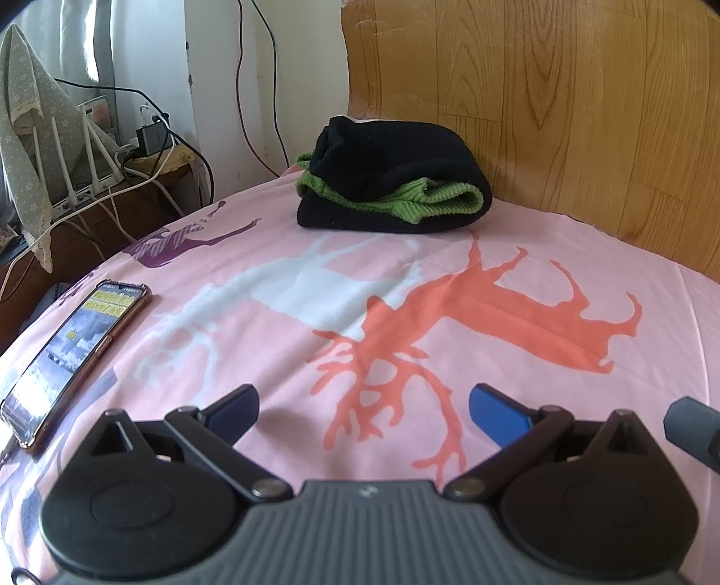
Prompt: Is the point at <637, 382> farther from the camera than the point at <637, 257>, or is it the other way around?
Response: The point at <637, 257> lies farther out.

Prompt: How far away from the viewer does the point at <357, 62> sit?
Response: 38.4 centimeters.

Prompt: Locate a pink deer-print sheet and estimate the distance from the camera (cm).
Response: <518, 252>, 26.2 centimeters

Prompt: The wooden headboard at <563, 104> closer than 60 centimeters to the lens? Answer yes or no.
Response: yes

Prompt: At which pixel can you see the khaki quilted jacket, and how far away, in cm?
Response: This image doesn't seem to have a khaki quilted jacket in it.

